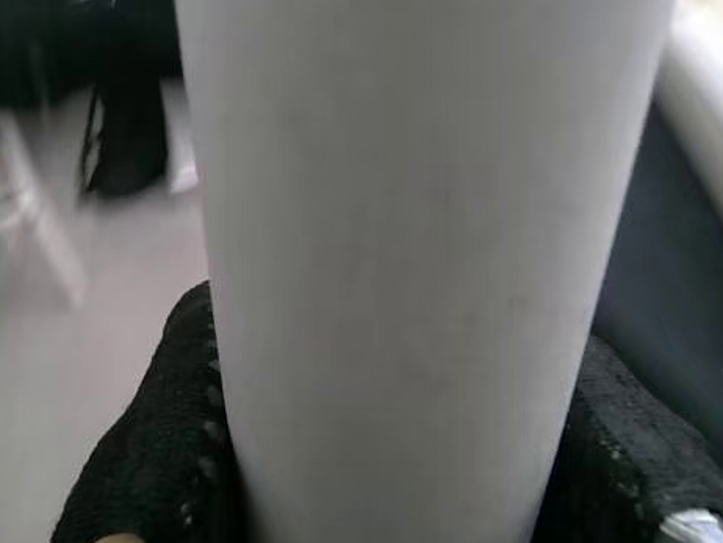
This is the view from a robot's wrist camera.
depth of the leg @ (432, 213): 4.9 centimetres
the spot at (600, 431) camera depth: 6.3 centimetres
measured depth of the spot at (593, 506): 6.2 centimetres
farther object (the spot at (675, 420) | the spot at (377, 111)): the spot at (675, 420)
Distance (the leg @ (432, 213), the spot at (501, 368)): 1.4 centimetres
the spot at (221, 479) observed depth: 6.1 centimetres
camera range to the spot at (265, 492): 6.1 centimetres
